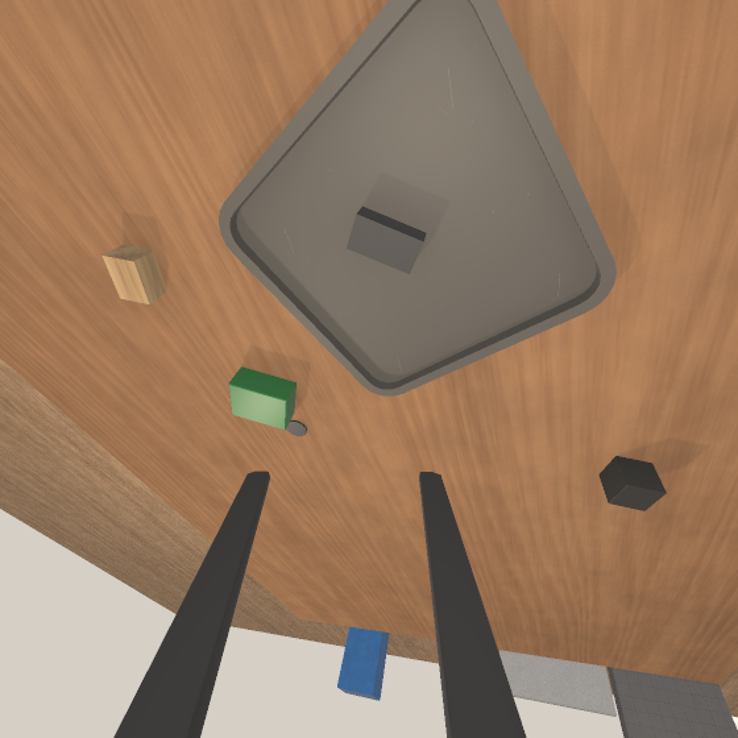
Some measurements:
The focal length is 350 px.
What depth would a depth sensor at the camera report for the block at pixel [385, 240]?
20.4 centimetres
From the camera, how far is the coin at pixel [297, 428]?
36.4 centimetres
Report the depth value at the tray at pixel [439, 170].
18.9 centimetres
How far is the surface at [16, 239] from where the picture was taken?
28.3 centimetres
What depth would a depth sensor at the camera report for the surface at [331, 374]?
30.8 centimetres
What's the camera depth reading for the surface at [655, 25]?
14.3 centimetres
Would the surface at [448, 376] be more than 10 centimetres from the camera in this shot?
yes
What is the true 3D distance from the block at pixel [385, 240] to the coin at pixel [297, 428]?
22.7 centimetres
